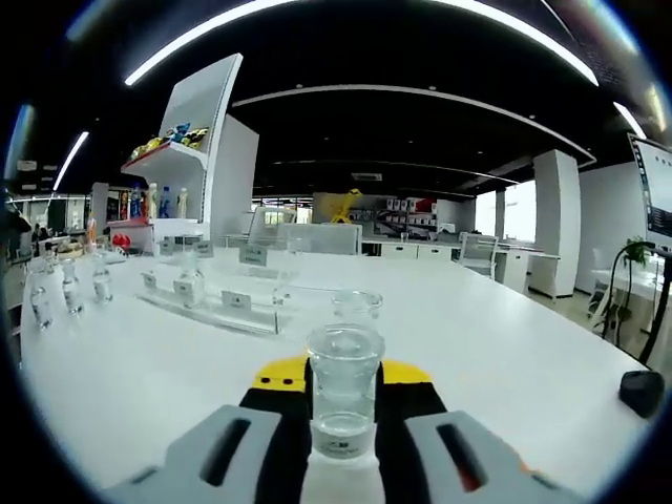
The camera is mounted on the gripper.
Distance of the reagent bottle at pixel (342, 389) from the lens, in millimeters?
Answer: ~89 millimeters.
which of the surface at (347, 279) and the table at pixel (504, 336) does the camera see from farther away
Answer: The surface at (347, 279).
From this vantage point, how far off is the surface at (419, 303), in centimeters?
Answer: ~42.1 centimeters.
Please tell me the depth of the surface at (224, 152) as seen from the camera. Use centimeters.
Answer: ~261.2 centimeters.
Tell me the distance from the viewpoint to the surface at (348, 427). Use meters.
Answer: ~0.092 meters.
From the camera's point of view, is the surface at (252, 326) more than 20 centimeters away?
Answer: Yes.
